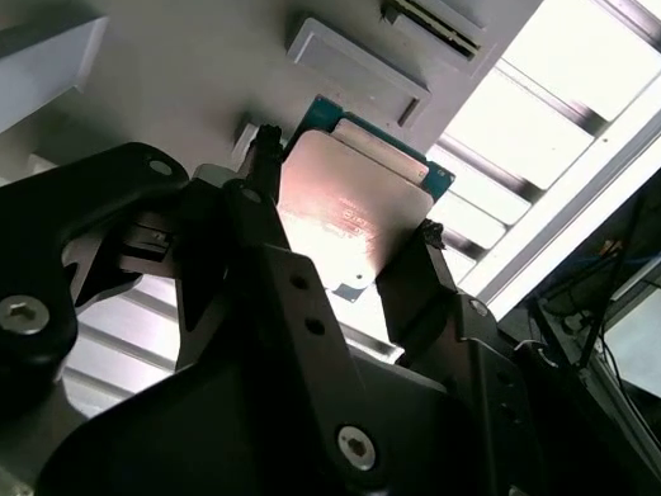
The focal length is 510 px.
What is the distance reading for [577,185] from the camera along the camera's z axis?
241 mm

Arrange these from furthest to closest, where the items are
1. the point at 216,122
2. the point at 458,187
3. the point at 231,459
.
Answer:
the point at 458,187 > the point at 216,122 > the point at 231,459

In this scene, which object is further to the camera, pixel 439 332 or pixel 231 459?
pixel 439 332

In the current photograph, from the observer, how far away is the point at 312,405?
0.211 feet

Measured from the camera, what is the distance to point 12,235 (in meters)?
0.07

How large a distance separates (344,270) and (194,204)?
0.199 ft

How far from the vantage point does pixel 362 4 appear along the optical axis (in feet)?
0.62

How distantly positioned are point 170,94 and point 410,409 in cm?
17.2

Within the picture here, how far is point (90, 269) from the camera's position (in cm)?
9.8

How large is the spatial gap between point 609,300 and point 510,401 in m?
1.11

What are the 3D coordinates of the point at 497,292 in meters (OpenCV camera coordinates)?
(0.090, 0.024, 0.276)

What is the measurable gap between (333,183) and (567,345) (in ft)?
3.88

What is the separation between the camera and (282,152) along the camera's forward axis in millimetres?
140

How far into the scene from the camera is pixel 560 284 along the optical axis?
48.28 inches

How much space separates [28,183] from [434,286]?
0.10m

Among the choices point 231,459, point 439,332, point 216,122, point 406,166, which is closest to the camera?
point 231,459

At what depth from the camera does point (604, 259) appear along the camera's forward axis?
1171 mm

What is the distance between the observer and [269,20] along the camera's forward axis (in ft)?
0.63

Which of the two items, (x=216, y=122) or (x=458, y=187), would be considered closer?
(x=216, y=122)

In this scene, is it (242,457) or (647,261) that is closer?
(242,457)

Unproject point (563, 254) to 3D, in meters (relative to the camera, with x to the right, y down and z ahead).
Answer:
(0.119, 0.003, 0.262)

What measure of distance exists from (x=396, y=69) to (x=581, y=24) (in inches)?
3.04

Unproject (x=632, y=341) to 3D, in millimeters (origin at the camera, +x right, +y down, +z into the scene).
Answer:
(733, 228, 1262)
